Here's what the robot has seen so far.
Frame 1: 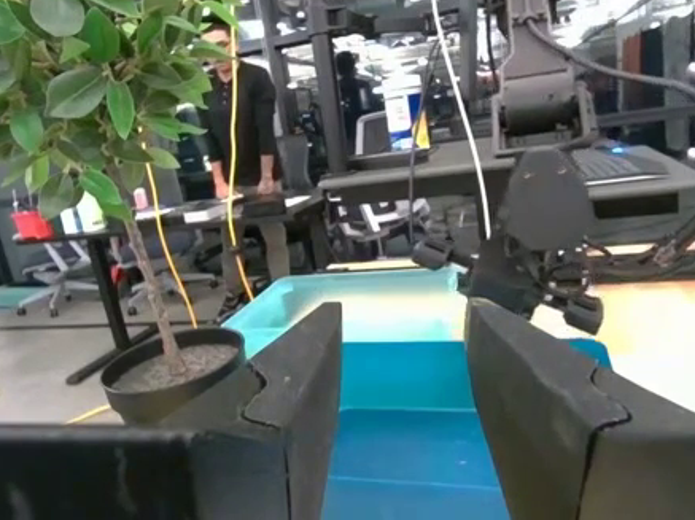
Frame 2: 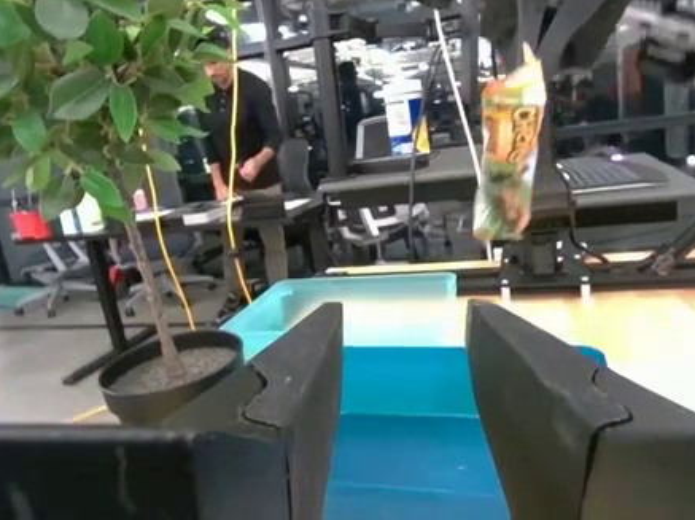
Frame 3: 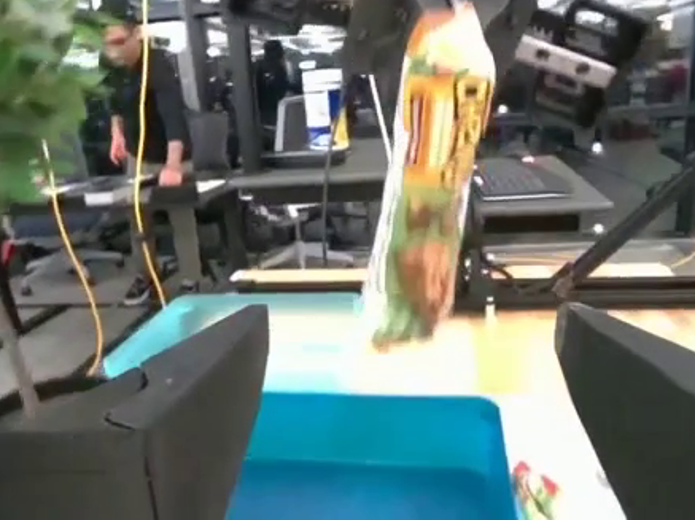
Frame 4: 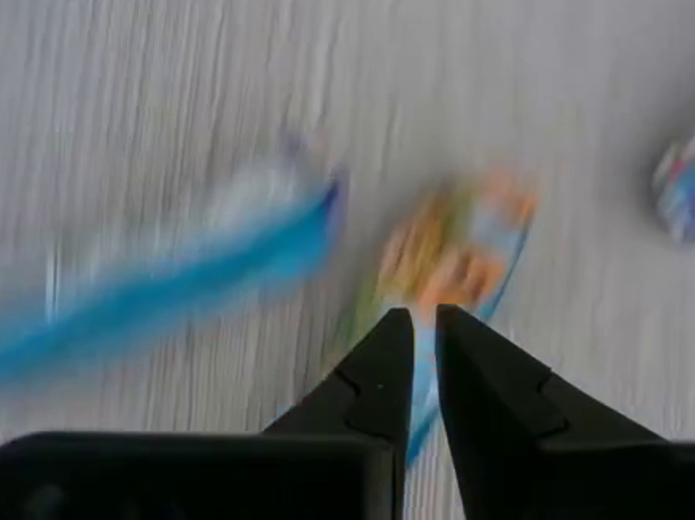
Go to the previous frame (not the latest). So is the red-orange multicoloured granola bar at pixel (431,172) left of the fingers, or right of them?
From what I can see, right.

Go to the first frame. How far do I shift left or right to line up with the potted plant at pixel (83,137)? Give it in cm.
18.5 cm to the left, approximately.

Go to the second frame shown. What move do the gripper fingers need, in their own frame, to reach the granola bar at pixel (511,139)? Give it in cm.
Roughly 6.2 cm to the right, 1.7 cm up and 15.0 cm forward.

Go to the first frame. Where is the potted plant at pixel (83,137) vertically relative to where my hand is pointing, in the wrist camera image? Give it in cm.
0.5 cm up relative to the gripper axis.

